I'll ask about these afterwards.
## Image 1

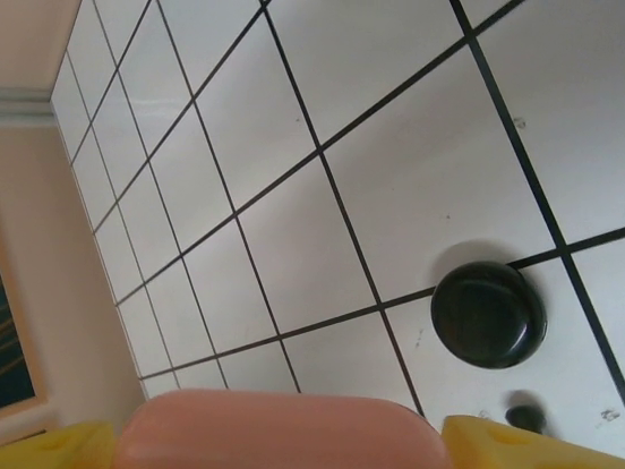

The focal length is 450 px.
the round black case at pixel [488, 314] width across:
0.049 meters
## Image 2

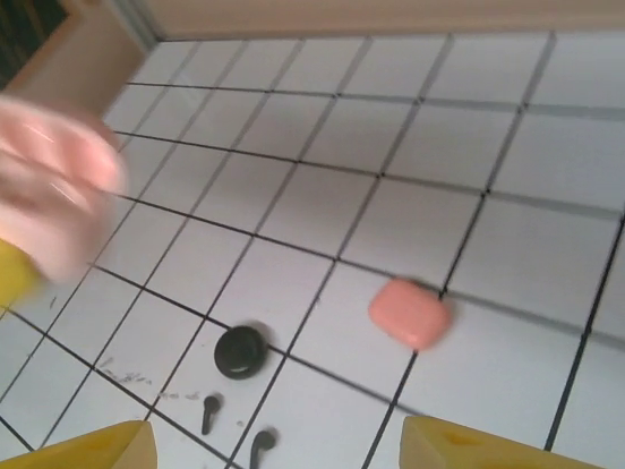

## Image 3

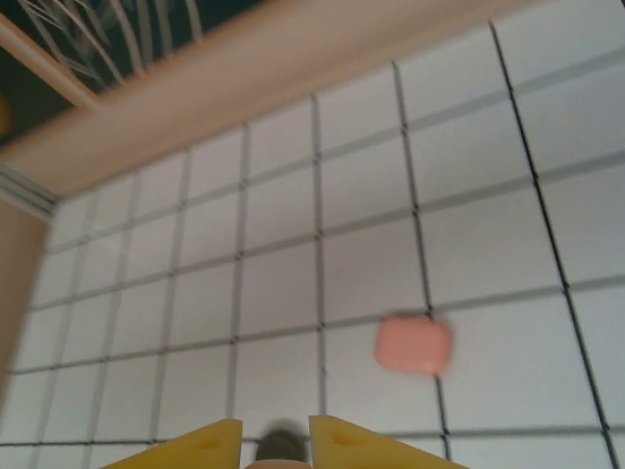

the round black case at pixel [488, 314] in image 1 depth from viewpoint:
0.194 meters
